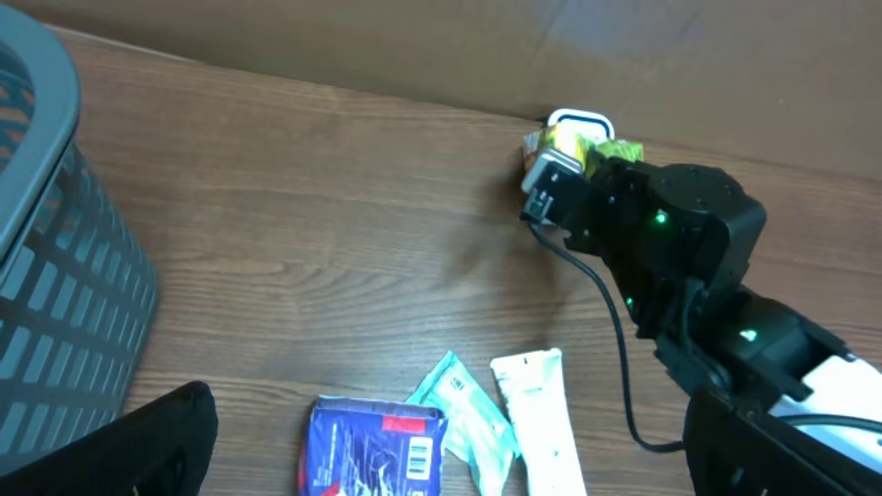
**How far left or right, up or down, and forward or back must the fingertips move to reach the teal packet near (478, 440) in centimeters? Round it. Count right and down and forward as positive.**
(+3, +29, +24)

